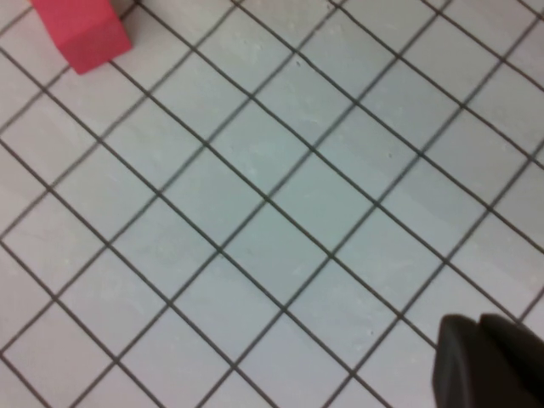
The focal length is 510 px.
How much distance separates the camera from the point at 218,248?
0.286 m

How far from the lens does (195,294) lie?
281 mm

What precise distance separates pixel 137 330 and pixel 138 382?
1.04 inches

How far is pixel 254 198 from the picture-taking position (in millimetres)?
293

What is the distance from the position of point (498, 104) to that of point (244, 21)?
159mm

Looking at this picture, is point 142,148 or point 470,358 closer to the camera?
point 470,358

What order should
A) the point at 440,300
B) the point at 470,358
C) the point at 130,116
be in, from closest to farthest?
the point at 470,358 → the point at 440,300 → the point at 130,116

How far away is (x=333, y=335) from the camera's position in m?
0.276

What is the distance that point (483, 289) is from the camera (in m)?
0.281

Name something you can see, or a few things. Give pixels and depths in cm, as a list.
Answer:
- red block (81, 33): 28.0 cm

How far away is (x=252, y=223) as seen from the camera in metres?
0.290

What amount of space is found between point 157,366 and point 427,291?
0.150 m

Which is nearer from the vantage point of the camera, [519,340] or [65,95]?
[519,340]

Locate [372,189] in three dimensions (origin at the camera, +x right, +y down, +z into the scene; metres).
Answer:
(0.059, -0.015, 0.294)

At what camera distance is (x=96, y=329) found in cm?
27.8

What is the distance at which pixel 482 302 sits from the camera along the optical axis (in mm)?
280

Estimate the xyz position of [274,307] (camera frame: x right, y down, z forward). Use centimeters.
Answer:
(0.3, 5.0, 27.9)

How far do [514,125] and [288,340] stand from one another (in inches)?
7.08
